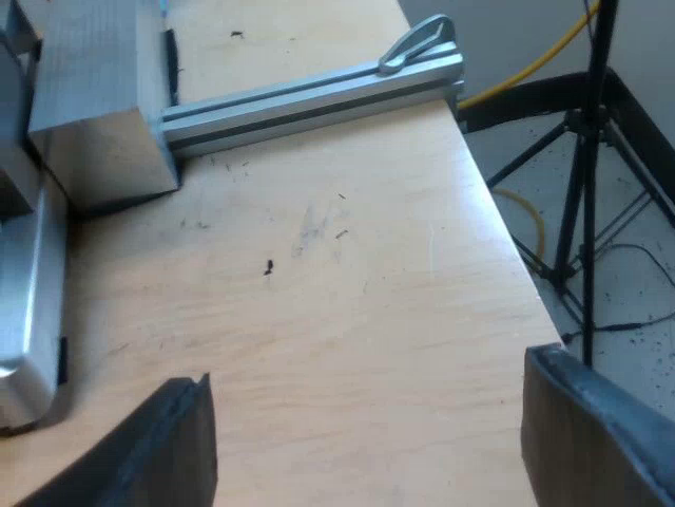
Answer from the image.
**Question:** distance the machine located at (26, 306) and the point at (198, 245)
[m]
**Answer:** 0.122 m

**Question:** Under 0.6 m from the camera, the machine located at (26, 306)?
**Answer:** Yes

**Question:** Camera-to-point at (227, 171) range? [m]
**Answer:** 0.507 m

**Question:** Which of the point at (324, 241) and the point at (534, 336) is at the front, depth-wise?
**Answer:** The point at (534, 336)

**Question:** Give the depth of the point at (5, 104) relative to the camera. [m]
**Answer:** 0.426 m

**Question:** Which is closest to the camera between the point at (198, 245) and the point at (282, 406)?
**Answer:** The point at (282, 406)

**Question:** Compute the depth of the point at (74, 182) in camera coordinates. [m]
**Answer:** 0.467 m

